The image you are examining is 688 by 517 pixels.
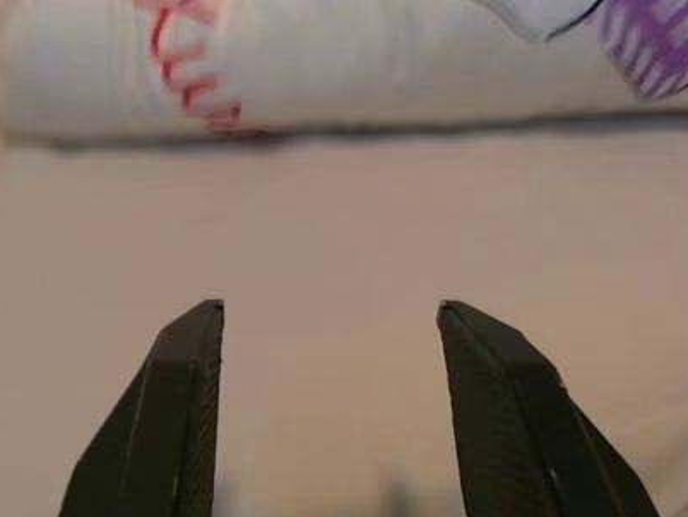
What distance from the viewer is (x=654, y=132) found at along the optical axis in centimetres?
33.6

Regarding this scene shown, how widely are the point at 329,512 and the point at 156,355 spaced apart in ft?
0.350

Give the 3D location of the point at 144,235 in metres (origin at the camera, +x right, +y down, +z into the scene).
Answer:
(-0.078, -0.009, 0.264)

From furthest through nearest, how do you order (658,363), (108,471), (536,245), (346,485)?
1. (536,245)
2. (658,363)
3. (346,485)
4. (108,471)

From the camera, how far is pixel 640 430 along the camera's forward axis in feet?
0.661

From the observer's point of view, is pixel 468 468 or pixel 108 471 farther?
pixel 468 468

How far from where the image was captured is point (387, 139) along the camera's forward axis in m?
0.331

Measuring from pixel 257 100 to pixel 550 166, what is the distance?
131 millimetres

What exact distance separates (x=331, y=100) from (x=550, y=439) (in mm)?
250

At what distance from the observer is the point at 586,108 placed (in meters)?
0.332

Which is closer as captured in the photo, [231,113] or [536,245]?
[536,245]

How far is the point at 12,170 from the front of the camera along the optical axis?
11.99 inches

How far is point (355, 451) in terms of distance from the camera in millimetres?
188

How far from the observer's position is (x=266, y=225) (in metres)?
0.271

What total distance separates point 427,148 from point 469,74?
0.038 meters

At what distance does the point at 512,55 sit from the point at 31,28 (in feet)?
0.697

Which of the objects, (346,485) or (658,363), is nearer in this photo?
(346,485)

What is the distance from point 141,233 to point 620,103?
8.77 inches

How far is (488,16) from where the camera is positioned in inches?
11.67

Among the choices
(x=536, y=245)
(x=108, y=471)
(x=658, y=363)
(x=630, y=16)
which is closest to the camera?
(x=108, y=471)

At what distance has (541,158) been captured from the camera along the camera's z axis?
31.6 centimetres

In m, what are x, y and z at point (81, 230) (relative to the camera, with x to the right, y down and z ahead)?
(-0.104, -0.011, 0.266)

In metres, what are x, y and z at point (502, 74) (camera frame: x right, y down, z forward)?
(0.069, -0.081, 0.311)
